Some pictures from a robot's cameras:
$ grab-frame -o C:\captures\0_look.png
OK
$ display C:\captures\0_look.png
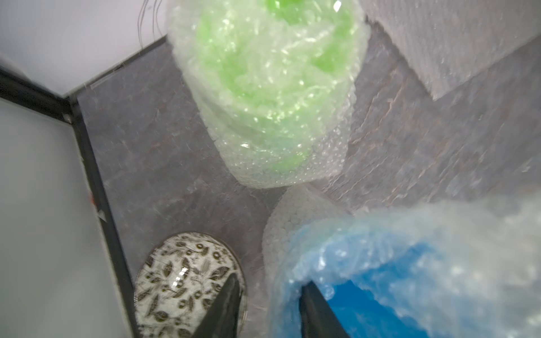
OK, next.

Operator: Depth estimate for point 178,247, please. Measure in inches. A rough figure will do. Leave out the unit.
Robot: 8
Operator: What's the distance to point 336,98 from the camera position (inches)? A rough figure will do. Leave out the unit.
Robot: 3
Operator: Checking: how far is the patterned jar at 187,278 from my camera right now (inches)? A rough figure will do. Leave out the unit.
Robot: 8
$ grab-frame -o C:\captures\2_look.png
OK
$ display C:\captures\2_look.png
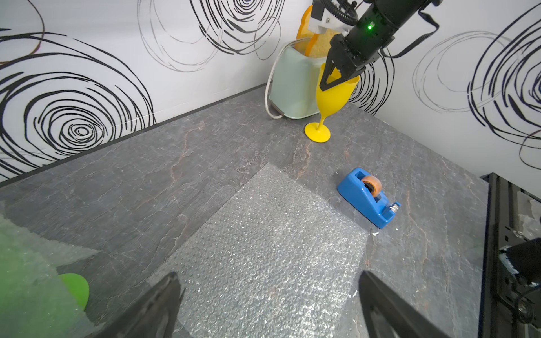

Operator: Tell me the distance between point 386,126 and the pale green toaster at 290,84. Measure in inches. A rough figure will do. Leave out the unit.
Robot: 15
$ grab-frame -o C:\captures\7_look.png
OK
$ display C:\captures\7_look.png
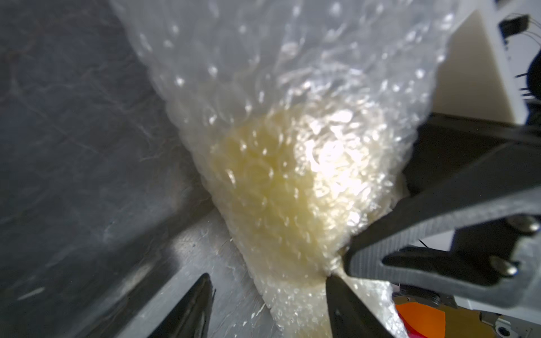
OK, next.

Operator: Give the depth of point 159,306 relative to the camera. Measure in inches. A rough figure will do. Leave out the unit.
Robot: 4
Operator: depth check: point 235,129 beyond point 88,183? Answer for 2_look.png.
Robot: Yes.
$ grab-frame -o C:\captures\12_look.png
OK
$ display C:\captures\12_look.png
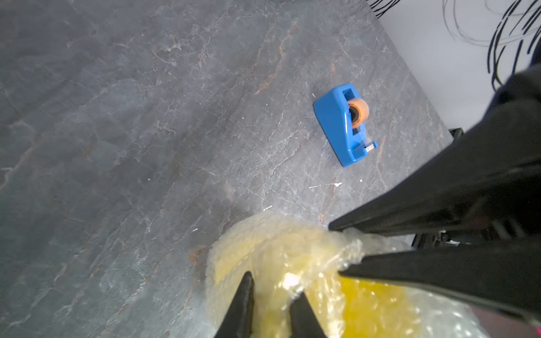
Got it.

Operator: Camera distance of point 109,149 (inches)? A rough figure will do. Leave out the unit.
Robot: 8
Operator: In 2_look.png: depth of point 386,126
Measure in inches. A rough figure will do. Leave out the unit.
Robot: 25
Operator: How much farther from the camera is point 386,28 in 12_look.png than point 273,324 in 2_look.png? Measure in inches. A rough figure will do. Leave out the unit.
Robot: 10
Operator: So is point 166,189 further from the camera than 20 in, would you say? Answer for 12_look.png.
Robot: No.
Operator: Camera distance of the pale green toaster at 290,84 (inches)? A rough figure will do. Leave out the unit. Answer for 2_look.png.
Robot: 20
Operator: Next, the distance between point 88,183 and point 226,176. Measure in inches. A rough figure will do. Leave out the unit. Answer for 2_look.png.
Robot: 10
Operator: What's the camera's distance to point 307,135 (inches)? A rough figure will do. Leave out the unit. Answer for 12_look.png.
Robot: 12
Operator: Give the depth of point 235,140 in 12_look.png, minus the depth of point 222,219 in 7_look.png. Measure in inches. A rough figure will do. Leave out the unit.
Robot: 5
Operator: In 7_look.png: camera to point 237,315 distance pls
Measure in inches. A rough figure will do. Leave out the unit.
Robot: 5
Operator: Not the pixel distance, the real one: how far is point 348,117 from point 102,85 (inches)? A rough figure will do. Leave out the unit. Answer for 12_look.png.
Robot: 12
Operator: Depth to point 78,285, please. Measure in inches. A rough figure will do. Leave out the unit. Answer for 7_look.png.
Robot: 3
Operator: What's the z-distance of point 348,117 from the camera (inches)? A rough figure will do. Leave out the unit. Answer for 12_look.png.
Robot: 11
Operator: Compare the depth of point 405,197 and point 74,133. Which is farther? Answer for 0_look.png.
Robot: point 74,133
